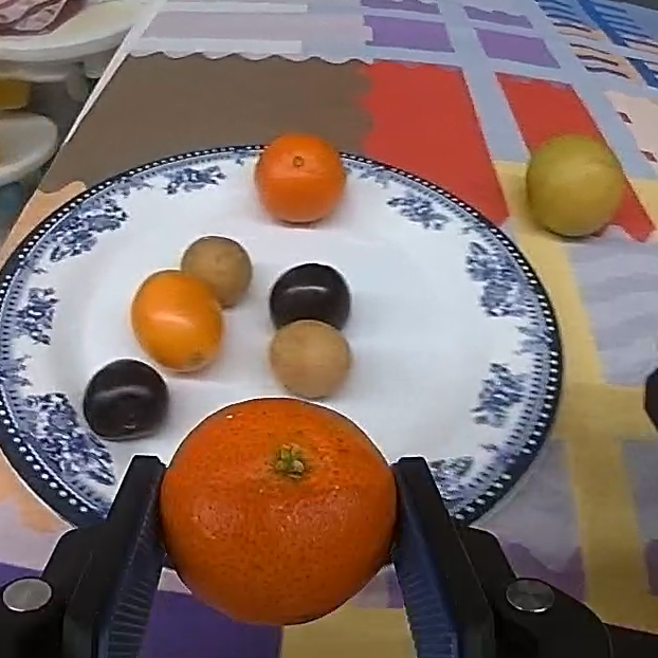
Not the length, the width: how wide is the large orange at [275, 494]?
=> Probably around 38 millimetres.
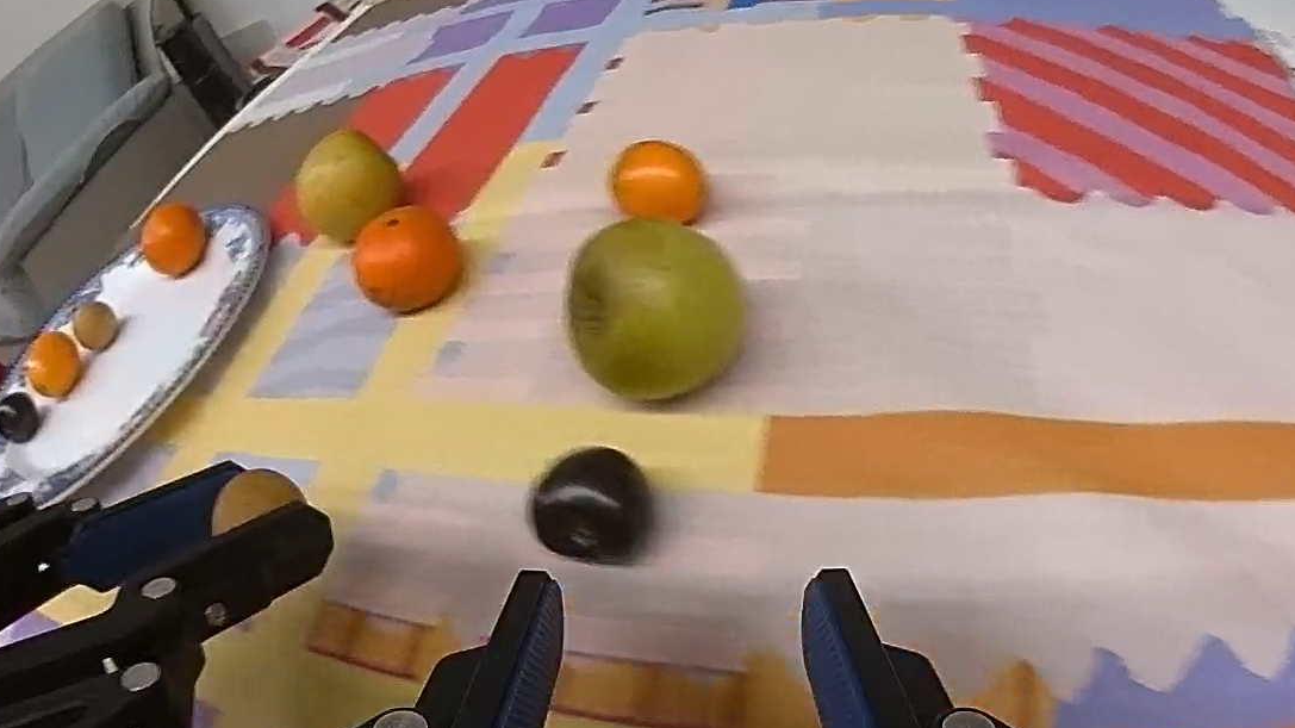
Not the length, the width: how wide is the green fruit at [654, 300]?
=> Probably around 47 millimetres.
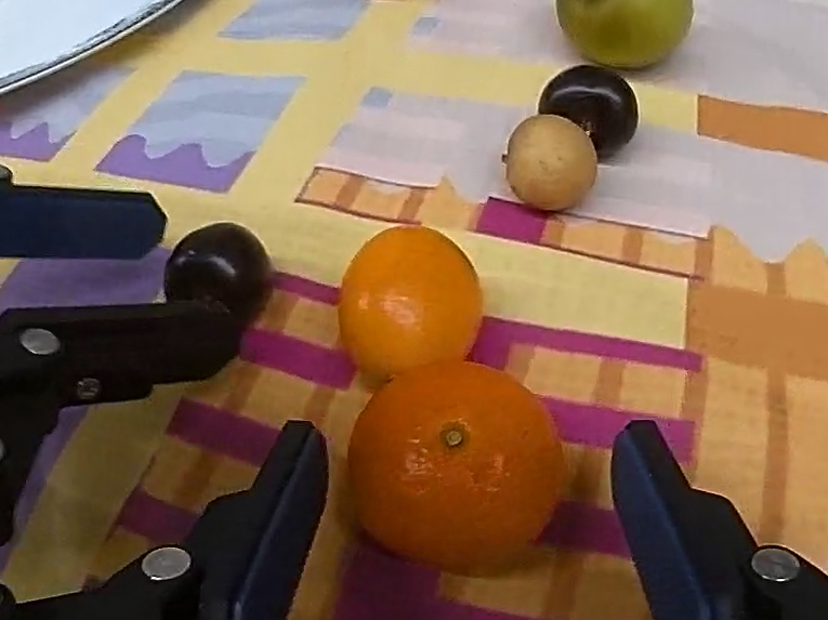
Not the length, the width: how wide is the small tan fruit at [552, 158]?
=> Probably around 25 millimetres.
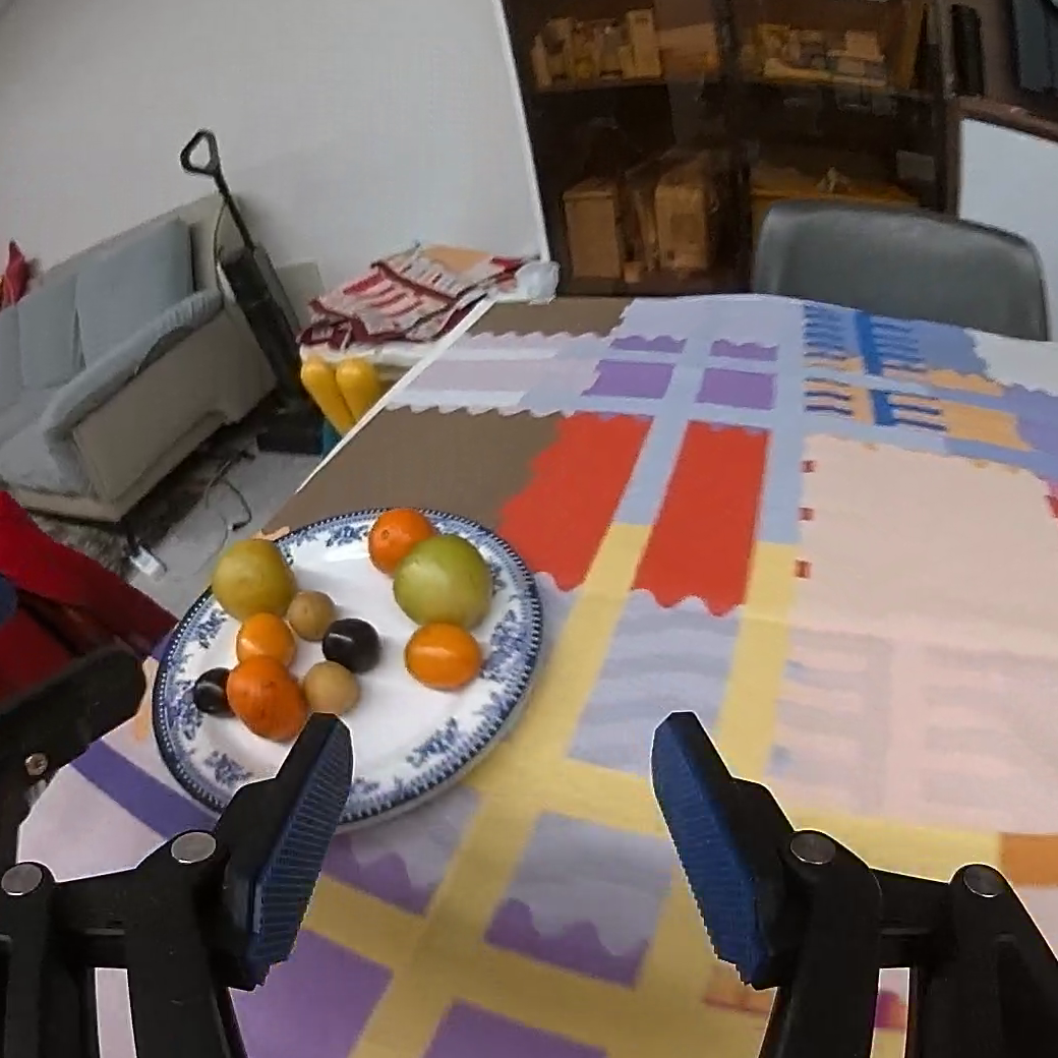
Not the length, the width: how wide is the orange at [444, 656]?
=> Probably around 36 millimetres.
